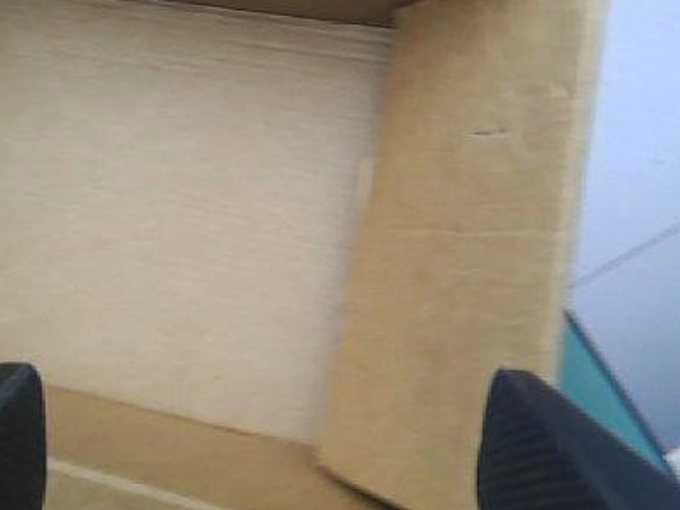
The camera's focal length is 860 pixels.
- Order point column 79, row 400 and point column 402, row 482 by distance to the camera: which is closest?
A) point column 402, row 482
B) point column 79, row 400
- A
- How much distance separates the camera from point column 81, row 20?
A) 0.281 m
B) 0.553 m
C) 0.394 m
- C
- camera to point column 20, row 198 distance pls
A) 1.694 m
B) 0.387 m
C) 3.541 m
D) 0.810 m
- B
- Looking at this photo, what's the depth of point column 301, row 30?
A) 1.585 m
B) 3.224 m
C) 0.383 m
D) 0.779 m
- C
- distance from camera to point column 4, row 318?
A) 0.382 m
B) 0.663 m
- A
